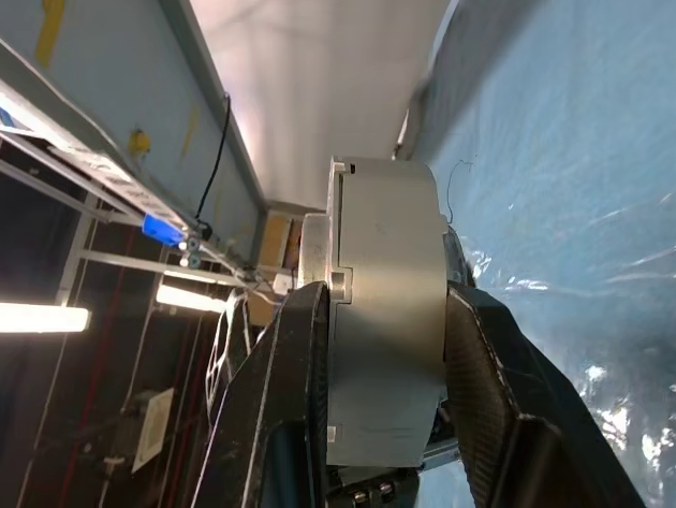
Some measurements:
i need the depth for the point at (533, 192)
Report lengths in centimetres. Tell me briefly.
The depth of the point at (533, 192) is 29.5 cm.
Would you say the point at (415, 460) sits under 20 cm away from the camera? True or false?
True
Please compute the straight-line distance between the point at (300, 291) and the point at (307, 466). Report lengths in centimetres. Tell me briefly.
The real-world distance between the point at (300, 291) and the point at (307, 466) is approximately 3.4 cm.
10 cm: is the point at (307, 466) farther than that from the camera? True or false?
False
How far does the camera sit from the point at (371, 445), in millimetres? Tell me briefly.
The point at (371, 445) has a depth from the camera of 103 mm.
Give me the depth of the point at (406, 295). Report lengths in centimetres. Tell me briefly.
The range from the camera to the point at (406, 295) is 8.9 cm.
